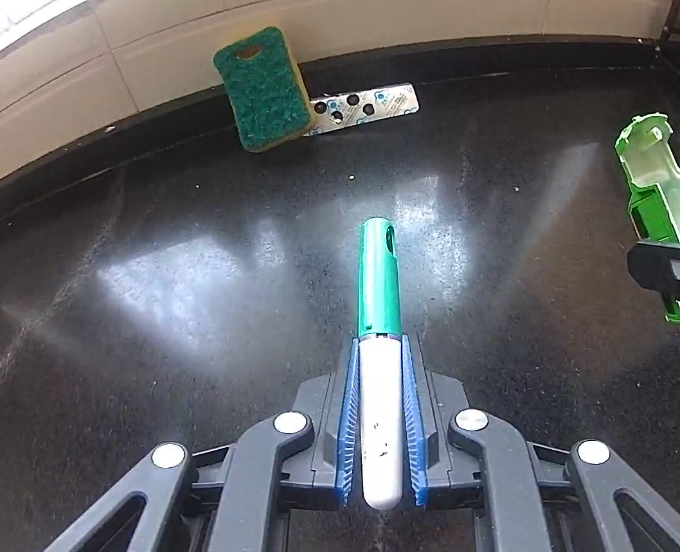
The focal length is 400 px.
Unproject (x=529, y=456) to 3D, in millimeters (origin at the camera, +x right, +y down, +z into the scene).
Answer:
(36, 37, 66)

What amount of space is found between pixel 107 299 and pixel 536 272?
12.69 inches

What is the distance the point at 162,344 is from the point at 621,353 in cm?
31.1

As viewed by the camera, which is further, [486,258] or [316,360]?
[486,258]

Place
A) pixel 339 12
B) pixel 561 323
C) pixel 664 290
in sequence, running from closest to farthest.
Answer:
pixel 664 290, pixel 561 323, pixel 339 12

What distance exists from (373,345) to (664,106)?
510 millimetres

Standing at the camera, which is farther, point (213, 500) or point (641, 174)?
point (641, 174)

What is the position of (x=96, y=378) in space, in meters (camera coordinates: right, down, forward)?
(-0.179, 0.077, 0.242)

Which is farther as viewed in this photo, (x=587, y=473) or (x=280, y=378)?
(x=280, y=378)

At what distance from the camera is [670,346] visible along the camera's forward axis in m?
0.207

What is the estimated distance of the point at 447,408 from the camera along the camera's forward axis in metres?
0.086

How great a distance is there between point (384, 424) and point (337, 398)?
0.017m

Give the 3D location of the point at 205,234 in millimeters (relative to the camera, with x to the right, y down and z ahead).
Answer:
(-105, -31, 294)

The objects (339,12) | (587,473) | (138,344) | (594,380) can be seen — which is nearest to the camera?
(587,473)

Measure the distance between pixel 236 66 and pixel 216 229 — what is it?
0.137 metres

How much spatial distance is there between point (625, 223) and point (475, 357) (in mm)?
180

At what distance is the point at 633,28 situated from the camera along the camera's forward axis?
13.34 inches

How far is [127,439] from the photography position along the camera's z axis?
0.219m

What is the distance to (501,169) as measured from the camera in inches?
11.75

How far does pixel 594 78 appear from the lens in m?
0.366

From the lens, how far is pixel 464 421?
77 mm

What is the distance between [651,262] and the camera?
0.102m

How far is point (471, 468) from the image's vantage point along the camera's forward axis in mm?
70
